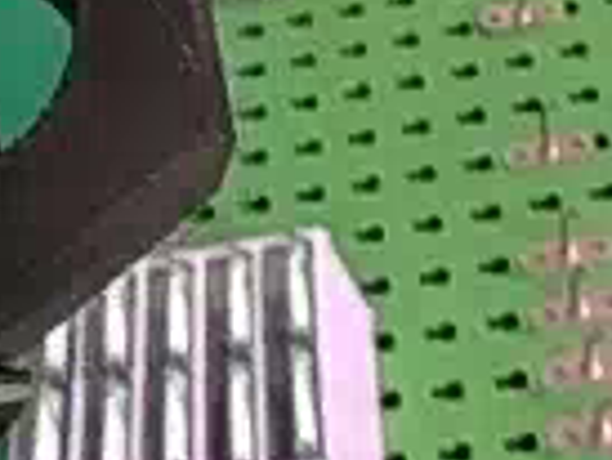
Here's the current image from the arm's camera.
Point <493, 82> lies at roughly 86.4 centimetres from the camera.
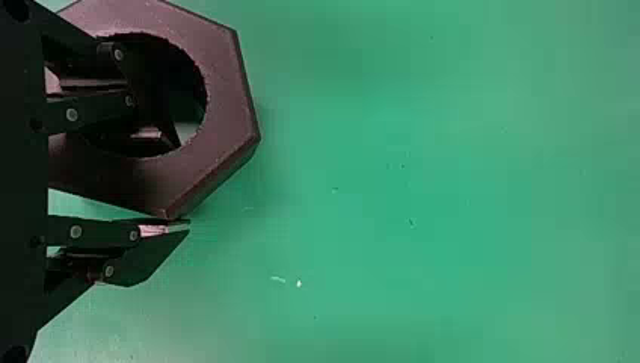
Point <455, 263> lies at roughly 25.1 centimetres from the camera.
